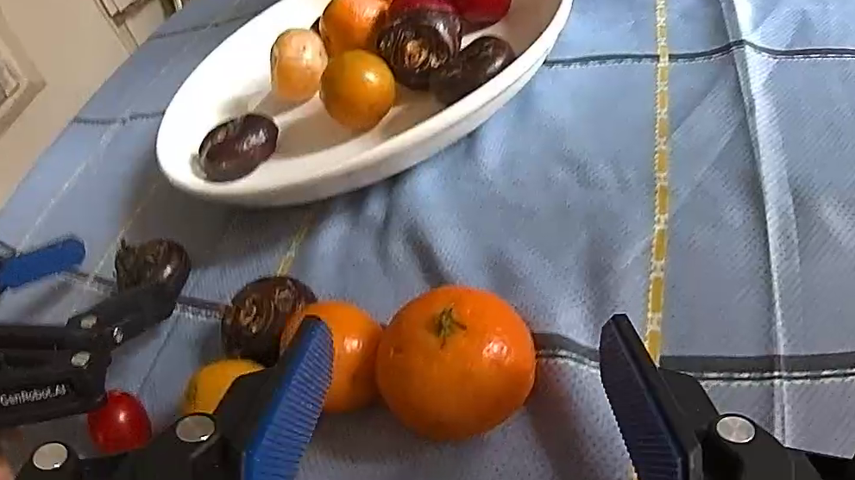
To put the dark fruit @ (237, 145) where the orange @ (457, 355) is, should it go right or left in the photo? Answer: Right
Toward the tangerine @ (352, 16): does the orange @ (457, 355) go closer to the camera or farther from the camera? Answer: Farther
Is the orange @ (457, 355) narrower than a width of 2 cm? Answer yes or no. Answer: No
